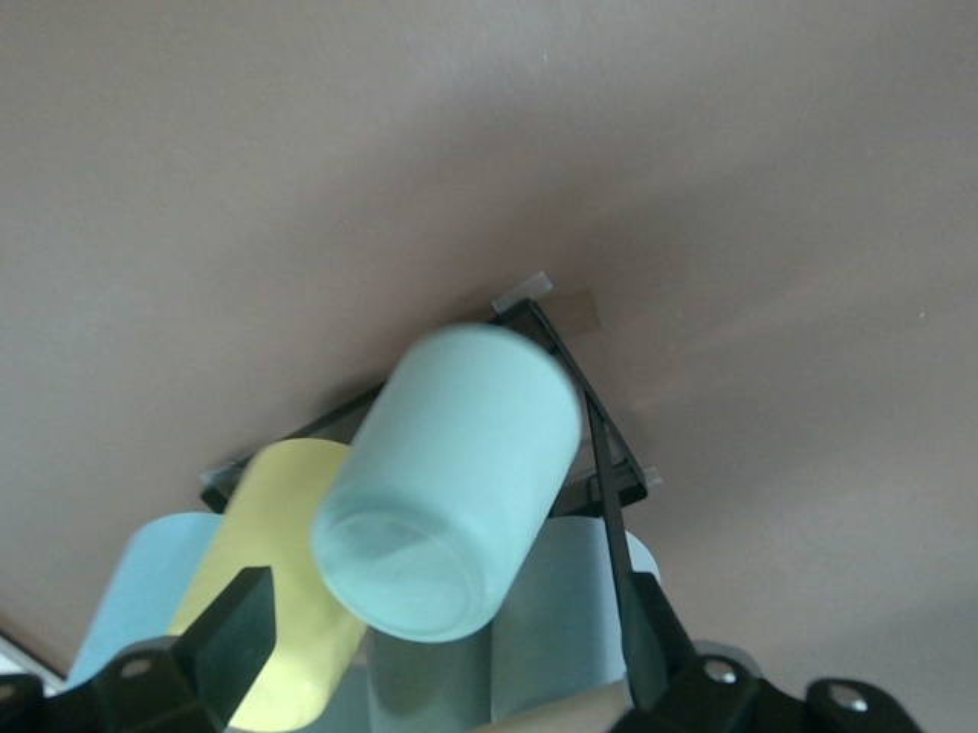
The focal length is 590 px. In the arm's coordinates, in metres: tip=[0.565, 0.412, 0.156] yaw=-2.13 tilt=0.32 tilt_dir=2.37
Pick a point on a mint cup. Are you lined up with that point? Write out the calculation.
Mint cup: at (451, 481)
Going straight down, the gripper lands at: (455, 573)
Offset right in the picture ≈ -0.001 m
Offset up in the picture ≈ 0.024 m
Picture right, in the arm's axes = (cos(yaw), sin(yaw)) = (cos(-2.13), sin(-2.13)) = (-0.531, -0.848)
Picture up, in the arm's axes = (-sin(yaw), cos(yaw)) = (0.848, -0.531)
Move = offset right × picture right + offset up × picture up = -0.001 × (-0.531, -0.848) + 0.024 × (0.848, -0.531) = (0.021, -0.012) m
Goal = tip + move = (0.565, 0.412) + (0.021, -0.012) = (0.586, 0.400) m
Distance to move = √(0.021² + (-0.012)²) = 0.024 m
Lined up (within 0.02 m)? 0.024 ≥ 0.02, so no
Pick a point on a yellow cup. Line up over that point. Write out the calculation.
Yellow cup: at (283, 512)
Going straight down, the gripper lands at: (455, 573)
Offset right in the picture ≈ -0.065 m
Offset up in the picture ≈ -0.010 m (as if seen from straight overhead; perspective puts the point's pixel above the landing spot)
Picture right, in the arm's axes = (cos(yaw), sin(yaw)) = (cos(-2.13), sin(-2.13)) = (-0.531, -0.848)
Picture up, in the arm's axes = (-sin(yaw), cos(yaw)) = (0.848, -0.531)
Move = offset right × picture right + offset up × picture up = -0.065 × (-0.531, -0.848) + (-0.010) × (0.848, -0.531) = (0.026, 0.060) m
Goal = tip + move = (0.565, 0.412) + (0.026, 0.060) = (0.591, 0.472) m
Distance to move = √(0.026² + 0.060²) = 0.065 m
Lined up already (within 0.02 m)? 0.065 ≥ 0.02, so no
